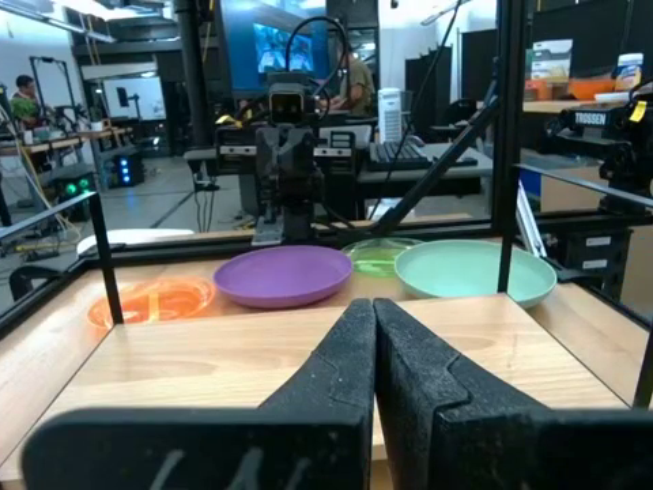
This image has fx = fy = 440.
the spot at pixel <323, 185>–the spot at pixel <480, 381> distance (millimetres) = 701
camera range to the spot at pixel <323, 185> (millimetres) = 755
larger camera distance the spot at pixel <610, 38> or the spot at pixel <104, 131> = spot at pixel <104, 131>
